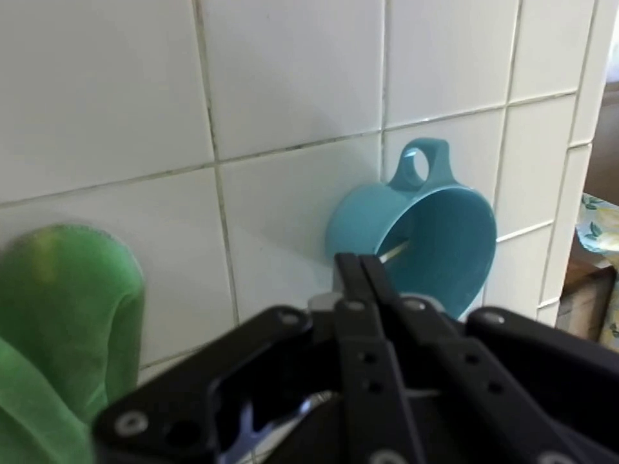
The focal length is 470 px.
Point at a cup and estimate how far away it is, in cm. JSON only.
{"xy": [354, 216], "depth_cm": 28.2}
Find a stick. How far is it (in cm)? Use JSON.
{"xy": [394, 251], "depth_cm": 32.4}
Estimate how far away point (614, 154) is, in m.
2.12
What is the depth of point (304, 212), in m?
0.29
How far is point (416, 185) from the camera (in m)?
0.26
